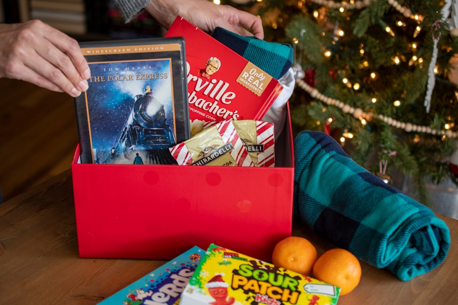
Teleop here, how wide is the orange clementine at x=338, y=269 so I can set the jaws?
approximately 54mm
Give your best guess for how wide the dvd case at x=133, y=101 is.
approximately 132mm
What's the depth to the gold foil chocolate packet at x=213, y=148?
approximately 865mm
